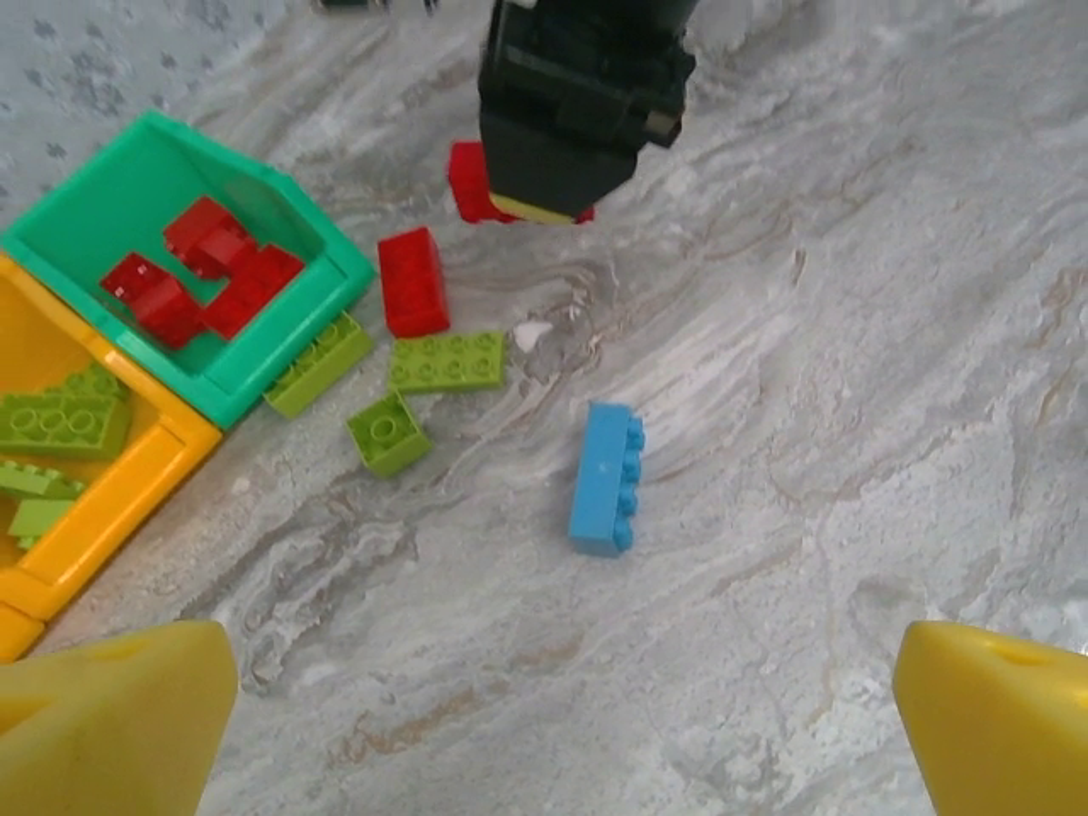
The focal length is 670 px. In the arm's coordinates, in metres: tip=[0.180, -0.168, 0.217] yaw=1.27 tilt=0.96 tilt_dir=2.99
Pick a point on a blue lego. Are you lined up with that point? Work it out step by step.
Blue lego: at (609, 471)
Spot straight below the gripper: (668, 731)
Offset right in the image ≈ -0.016 m
Offset up in the image ≈ 0.102 m
Image right, in the arm's axes = (cos(yaw), sin(yaw)) = (cos(1.27), sin(1.27)) = (0.296, 0.955)
Image up, in the arm's axes = (-sin(yaw), cos(yaw)) = (-0.955, 0.296)
Move = offset right × image right + offset up × image up = -0.016 × (0.296, 0.955) + 0.102 × (-0.955, 0.296) = (-0.102, 0.015) m
Target = tip + move = (0.180, -0.168) + (-0.102, 0.015) = (0.078, -0.153) m
Distance to move = √((-0.102)² + 0.015²) = 0.103 m
Lined up (within 0.02 m)? 0.103 ≥ 0.02, so no
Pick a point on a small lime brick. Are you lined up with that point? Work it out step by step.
Small lime brick: at (386, 434)
Spot straight below the gripper: (668, 731)
Offset right in the image ≈ -0.132 m
Offset up in the image ≈ 0.139 m
Image right, in the arm's axes = (cos(yaw), sin(yaw)) = (cos(1.27), sin(1.27)) = (0.296, 0.955)
Image up, in the arm's axes = (-sin(yaw), cos(yaw)) = (-0.955, 0.296)
Move = offset right × image right + offset up × image up = -0.132 × (0.296, 0.955) + 0.139 × (-0.955, 0.296) = (-0.172, -0.085) m
Target = tip + move = (0.180, -0.168) + (-0.172, -0.085) = (0.008, -0.253) m
Distance to move = √((-0.172)² + (-0.085)²) = 0.192 m
Lined up (within 0.02 m)? 0.192 ≥ 0.02, so no
